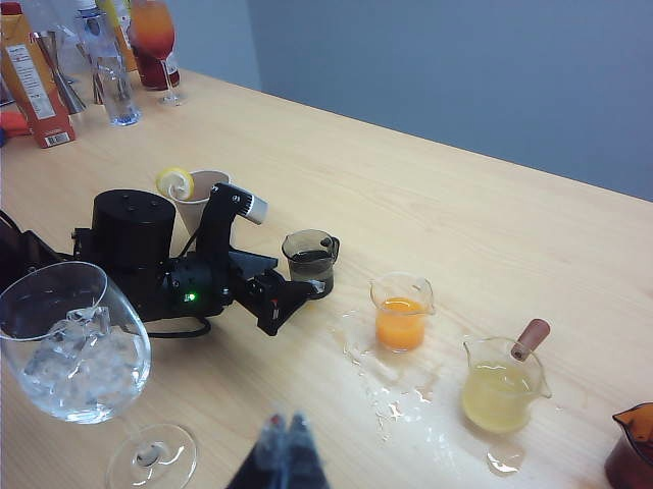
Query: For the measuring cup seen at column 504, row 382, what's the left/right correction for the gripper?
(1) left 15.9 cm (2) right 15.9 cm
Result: (2)
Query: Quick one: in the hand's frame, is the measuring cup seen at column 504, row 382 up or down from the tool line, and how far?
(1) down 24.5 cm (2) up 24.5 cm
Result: (1)
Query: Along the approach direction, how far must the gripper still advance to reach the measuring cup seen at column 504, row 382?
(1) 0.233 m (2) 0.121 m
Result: (1)
